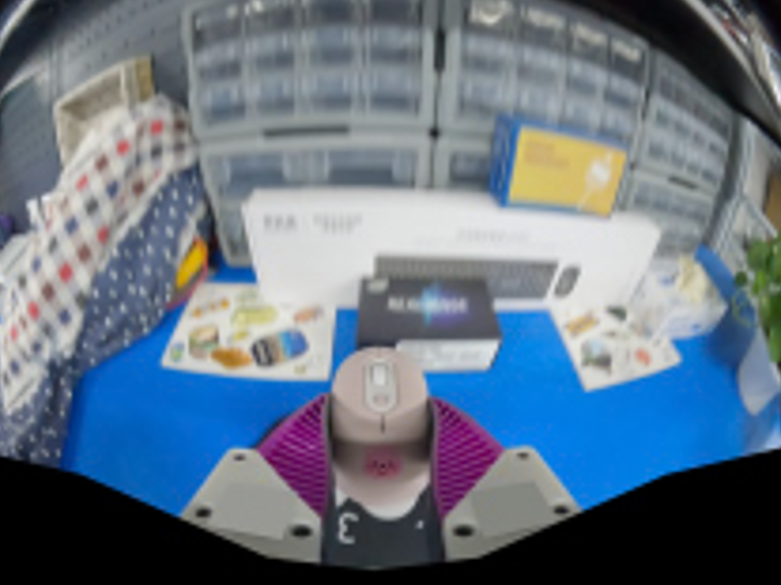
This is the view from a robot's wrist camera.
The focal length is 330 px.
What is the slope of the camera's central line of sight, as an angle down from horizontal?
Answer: 42 deg
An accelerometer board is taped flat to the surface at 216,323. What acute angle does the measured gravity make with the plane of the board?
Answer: 90 deg
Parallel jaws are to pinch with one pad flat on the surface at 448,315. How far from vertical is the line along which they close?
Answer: 3 deg
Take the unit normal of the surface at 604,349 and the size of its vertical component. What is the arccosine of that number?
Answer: 0 deg
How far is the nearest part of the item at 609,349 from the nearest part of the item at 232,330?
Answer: 28.0 cm
